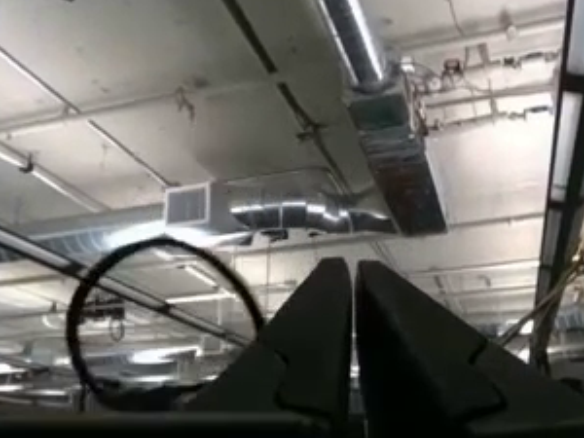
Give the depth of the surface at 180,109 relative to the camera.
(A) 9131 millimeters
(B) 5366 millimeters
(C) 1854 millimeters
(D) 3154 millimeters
D
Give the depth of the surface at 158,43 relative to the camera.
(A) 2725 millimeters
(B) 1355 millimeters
A
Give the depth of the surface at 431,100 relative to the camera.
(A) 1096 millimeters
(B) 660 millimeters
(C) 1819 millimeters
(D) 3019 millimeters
D
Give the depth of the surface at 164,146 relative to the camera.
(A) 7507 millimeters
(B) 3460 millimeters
B
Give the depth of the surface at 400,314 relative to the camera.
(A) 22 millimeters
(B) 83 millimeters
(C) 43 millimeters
B
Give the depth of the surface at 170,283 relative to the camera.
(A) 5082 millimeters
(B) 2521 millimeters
A
